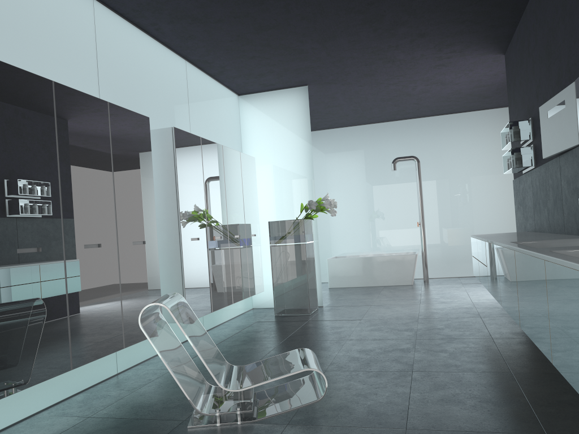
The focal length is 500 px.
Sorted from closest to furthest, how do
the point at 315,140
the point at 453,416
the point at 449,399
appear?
the point at 453,416 → the point at 449,399 → the point at 315,140

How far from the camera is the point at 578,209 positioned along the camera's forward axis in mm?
4439

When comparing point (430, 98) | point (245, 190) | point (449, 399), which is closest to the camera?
point (449, 399)

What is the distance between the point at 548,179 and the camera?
5.42 metres

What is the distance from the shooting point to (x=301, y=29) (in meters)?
6.20

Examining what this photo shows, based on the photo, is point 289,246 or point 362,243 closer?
point 289,246

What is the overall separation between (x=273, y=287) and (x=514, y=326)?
3.52m

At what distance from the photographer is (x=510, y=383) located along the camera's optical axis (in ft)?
12.7

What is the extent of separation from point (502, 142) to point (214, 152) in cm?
395

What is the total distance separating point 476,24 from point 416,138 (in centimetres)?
541

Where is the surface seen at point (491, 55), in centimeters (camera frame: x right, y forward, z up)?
(309, 768, 264)

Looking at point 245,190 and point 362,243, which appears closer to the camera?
point 245,190

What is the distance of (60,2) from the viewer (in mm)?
4557

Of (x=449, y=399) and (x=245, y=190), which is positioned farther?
(x=245, y=190)

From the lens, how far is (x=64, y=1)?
182 inches

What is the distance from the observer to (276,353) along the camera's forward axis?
17.8ft

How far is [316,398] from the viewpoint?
3.50 meters

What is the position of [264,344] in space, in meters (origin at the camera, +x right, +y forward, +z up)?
(-0.30, 5.91, -1.37)

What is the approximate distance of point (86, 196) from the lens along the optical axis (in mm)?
4109

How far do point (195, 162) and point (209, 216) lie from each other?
2.34ft

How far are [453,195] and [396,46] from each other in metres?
5.42

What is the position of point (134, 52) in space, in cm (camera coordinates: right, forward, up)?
(-176, 571, 199)

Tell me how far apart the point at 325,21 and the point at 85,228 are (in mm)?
3770
